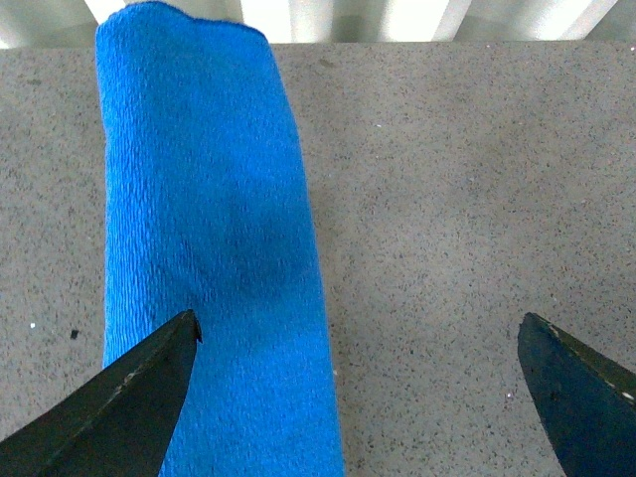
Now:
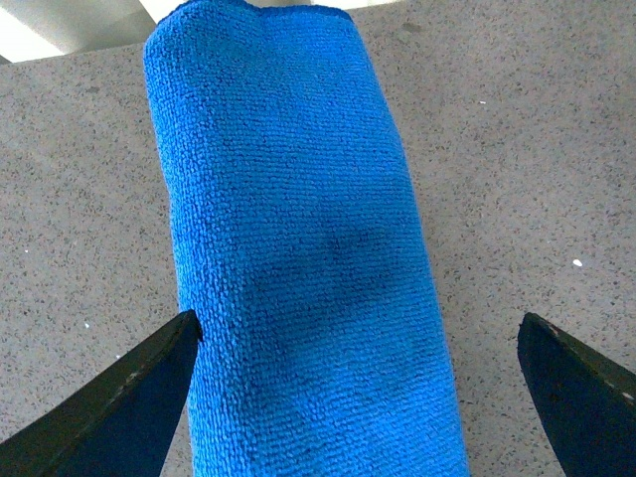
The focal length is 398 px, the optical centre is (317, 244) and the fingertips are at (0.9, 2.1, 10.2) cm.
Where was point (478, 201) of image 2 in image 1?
[371, 201]
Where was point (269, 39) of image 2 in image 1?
[199, 40]
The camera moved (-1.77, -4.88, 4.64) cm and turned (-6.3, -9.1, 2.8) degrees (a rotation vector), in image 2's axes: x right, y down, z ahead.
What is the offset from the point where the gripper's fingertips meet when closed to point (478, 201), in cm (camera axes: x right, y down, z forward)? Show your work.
Match in image 1: (371, 201)
Lens distortion: small
Without the rotation = (371, 201) rotated by (6.3, 9.1, -2.8) degrees = (436, 149)
Shift in y = 149 - 201 = -52 px
Pixels from centre = 149 - 244 = -95 px
Depth = (focal length · move down - pixels from centre · move ahead) / shift = (398 · (-4.88) - (-95) · 4.64) / (-52) = (-1942.24 - (-440.8)) / (-52) = -1501.44 / (-52) = 28.9 cm
Right of the camera = (x - centre x) · depth / focal length = (478 - 317) · 28.9 / 398 = 11.7 cm
Down from the camera = (y - centre y) · depth / focal length = (201 - 244) · 28.9 / 398 = -3.1 cm
Offset = (right, down, depth) - fingertips = (11.7, -3.1, 28.9) - (0.9, 2.1, 10.2) = (10.8, -5.2, 18.7) cm
Between the fingers? no
